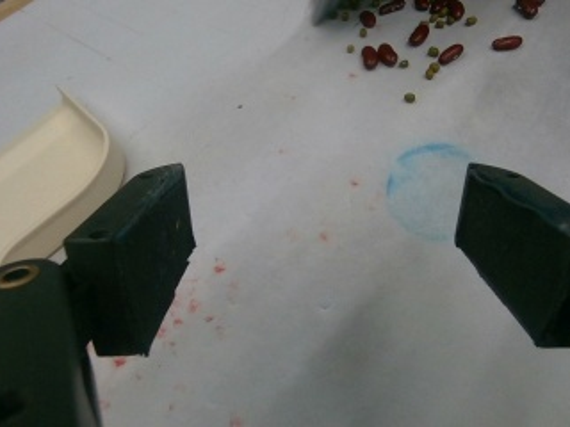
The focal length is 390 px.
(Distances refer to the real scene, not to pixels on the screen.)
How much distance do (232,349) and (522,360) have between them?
0.099 meters

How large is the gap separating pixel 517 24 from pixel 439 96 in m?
0.068

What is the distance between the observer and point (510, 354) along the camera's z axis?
0.121 metres

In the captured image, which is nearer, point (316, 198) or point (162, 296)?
point (162, 296)

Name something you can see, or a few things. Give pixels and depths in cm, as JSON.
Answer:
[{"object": "blue circle", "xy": [428, 189], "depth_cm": 16.0}]

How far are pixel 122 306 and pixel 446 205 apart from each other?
12.6cm

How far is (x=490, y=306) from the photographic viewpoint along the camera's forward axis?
130 mm

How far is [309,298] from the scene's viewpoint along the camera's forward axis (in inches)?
5.79

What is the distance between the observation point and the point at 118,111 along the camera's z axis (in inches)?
9.39

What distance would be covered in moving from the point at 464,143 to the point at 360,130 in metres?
0.047

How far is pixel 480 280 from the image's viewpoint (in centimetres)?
13.5

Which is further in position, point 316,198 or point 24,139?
point 24,139

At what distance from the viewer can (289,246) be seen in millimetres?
161

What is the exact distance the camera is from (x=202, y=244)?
0.564ft

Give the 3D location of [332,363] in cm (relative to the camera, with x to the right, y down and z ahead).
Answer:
(1.6, 5.2, 13.3)

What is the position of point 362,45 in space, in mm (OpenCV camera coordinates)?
(45, -97, 220)

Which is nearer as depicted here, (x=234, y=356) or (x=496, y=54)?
(x=234, y=356)

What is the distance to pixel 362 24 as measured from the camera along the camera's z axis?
23.0 cm
